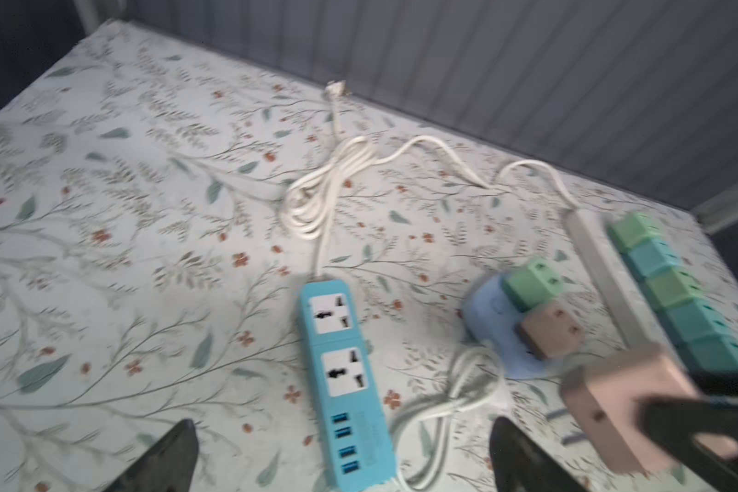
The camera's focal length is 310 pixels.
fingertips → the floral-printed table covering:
28.8 centimeters.
